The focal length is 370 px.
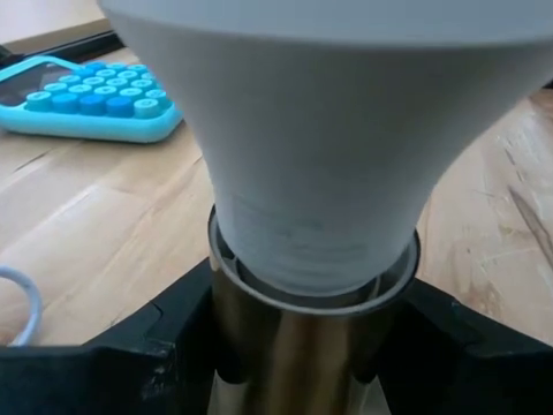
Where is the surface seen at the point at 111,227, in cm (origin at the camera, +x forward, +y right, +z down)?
(18.2, -8.3, 1.0)

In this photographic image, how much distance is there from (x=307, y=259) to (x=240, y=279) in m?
0.015

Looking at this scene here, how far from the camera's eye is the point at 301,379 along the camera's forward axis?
0.254 ft

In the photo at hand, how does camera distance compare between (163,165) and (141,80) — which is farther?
(141,80)

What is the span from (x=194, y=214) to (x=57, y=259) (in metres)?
0.067

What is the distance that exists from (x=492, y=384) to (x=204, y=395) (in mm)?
52

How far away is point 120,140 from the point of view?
0.243 metres

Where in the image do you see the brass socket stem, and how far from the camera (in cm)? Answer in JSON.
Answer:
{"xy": [286, 357], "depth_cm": 7.4}

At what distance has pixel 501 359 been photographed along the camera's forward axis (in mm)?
53

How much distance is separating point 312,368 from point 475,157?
0.233 m

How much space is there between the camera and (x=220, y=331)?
0.081m

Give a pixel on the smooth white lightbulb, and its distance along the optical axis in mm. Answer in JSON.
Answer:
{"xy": [338, 137], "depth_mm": 48}

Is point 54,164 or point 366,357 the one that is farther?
point 54,164

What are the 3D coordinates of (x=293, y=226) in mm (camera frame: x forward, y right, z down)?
(61, 3, 3)

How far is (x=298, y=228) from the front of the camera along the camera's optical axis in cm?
6.1

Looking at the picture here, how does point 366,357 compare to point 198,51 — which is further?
point 366,357

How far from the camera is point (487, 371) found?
0.055 meters

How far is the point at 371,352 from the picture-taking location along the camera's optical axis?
0.258 ft

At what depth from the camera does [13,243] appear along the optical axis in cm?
17.0
